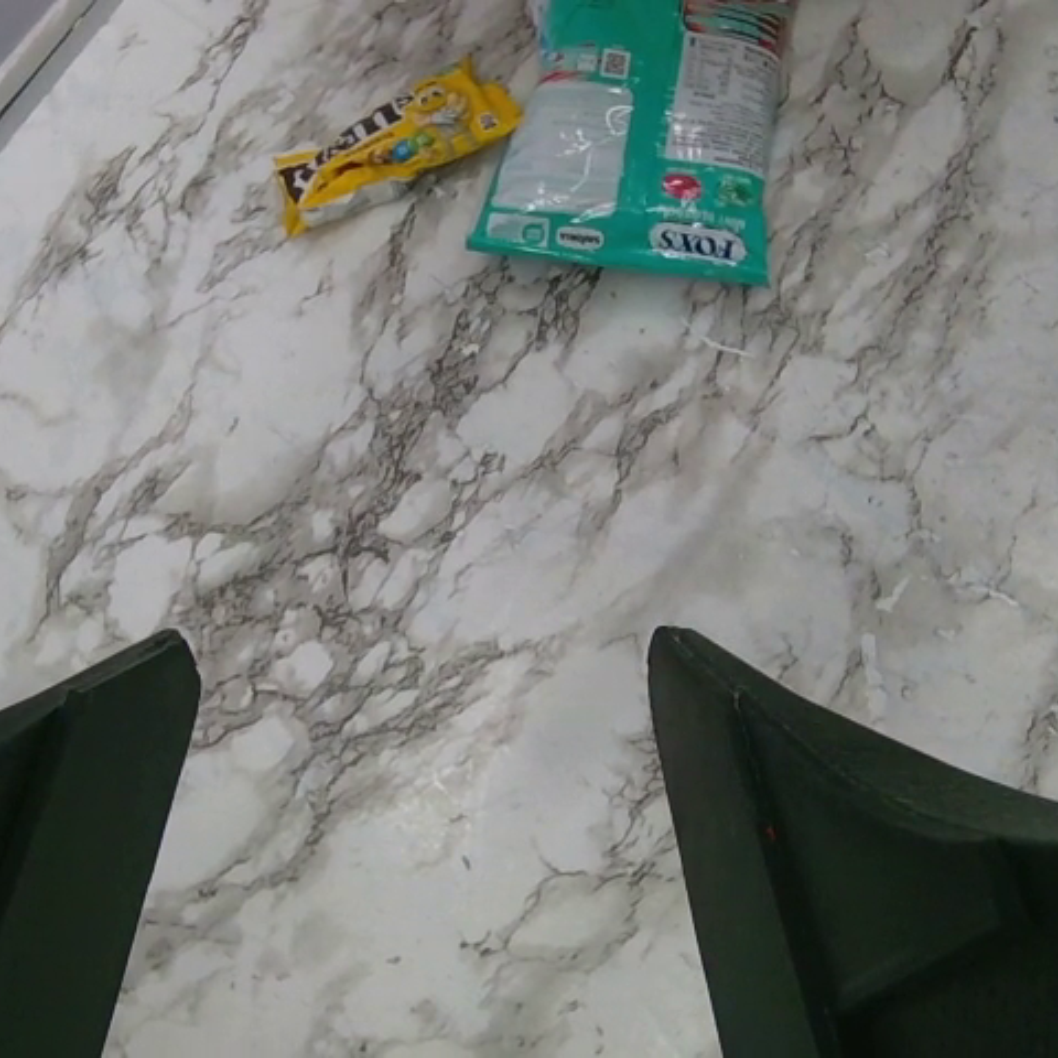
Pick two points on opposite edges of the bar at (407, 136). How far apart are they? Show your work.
True span ≈ 12.0 cm
Edge pixels: (284, 198), (505, 88)
Span in the image = √((505 - 284)² + (198 - 88)²) = 247 px
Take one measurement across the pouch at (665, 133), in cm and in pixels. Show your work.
True span ≈ 11.3 cm
Edge pixels: (523, 120), (771, 143)
Span in the image = √((771 - 523)² + (143 - 120)²) = 249 px
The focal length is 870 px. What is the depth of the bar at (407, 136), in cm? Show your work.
Depth = focal length · true span / span in the image = 870 · 12.0 / 247 = 42.3 cm
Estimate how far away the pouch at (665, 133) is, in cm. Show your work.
Depth = focal length · true span / span in the image = 870 · 11.3 / 249 = 39.5 cm
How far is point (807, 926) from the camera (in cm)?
8.5
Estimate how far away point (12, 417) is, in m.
0.471
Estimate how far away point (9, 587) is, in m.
0.456
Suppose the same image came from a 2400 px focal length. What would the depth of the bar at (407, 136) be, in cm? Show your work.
Depth = focal length · true span / span in the image = 2400 · 12.0 / 247 = 116.6 cm
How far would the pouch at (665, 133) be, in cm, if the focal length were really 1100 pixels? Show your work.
Depth = focal length · true span / span in the image = 1100 · 11.3 / 249 = 49.9 cm
